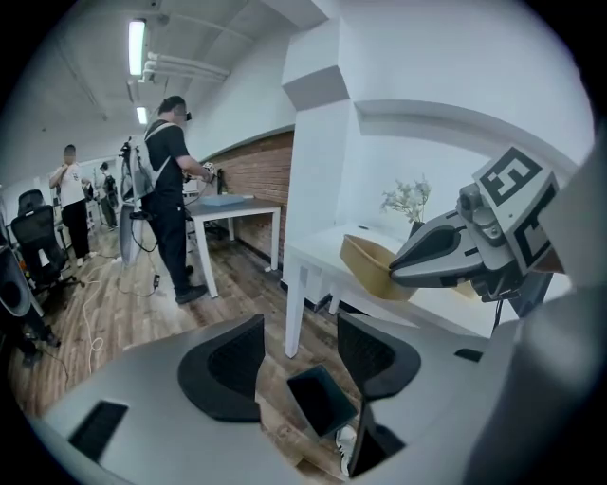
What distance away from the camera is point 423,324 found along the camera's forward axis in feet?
0.74

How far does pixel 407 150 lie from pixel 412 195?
401 millimetres

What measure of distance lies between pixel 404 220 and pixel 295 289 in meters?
0.73

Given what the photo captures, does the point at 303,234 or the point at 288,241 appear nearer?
the point at 303,234

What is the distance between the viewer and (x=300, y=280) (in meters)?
0.51

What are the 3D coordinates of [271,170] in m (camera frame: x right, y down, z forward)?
(-0.312, -0.774, 1.382)

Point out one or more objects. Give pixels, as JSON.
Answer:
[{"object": "black trash bin", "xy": [320, 400]}]

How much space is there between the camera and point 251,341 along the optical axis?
0.242 feet

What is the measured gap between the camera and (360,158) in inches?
31.66

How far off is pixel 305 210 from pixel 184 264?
1084 mm

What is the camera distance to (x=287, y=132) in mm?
1130

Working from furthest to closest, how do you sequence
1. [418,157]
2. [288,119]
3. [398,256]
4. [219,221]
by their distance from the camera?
[219,221], [288,119], [418,157], [398,256]

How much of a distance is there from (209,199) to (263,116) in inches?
37.21

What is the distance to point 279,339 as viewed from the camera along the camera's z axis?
0.87 m

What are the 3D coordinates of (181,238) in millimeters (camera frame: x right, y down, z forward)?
(-928, -47, 923)

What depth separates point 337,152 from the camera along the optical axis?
0.72 m

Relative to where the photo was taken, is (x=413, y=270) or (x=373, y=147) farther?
(x=373, y=147)

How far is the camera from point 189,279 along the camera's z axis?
49.91 inches
